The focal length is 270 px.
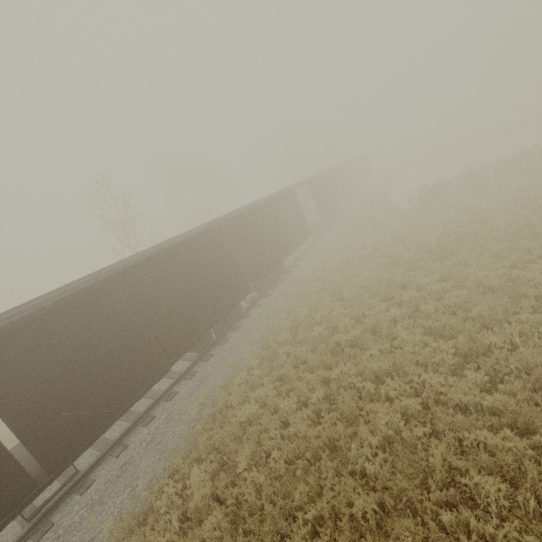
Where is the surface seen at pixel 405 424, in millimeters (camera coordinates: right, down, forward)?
(3009, 3441, 6118)

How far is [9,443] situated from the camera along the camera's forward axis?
12212 millimetres

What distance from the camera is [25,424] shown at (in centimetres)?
618

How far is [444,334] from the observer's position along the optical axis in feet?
25.9

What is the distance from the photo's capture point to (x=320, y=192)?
2341 cm

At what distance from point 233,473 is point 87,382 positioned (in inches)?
177

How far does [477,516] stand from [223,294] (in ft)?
32.1

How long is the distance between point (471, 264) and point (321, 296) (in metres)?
6.09

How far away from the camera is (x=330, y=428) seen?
6634 mm

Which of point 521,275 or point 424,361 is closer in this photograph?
point 424,361

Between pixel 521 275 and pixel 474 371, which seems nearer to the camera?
pixel 474 371

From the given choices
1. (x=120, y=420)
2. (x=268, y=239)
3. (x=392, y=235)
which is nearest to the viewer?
(x=120, y=420)

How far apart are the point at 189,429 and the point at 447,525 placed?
6603 millimetres

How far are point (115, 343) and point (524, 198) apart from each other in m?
20.6

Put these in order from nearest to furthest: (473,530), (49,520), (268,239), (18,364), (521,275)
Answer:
1. (473,530)
2. (18,364)
3. (49,520)
4. (521,275)
5. (268,239)

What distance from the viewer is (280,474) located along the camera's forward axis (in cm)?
596

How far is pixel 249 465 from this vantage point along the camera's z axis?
6400 mm

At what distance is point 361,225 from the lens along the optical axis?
2275 centimetres

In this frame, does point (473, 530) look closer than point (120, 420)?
Yes

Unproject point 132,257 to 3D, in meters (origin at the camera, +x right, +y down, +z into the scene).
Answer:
(-5.00, -0.49, 9.84)
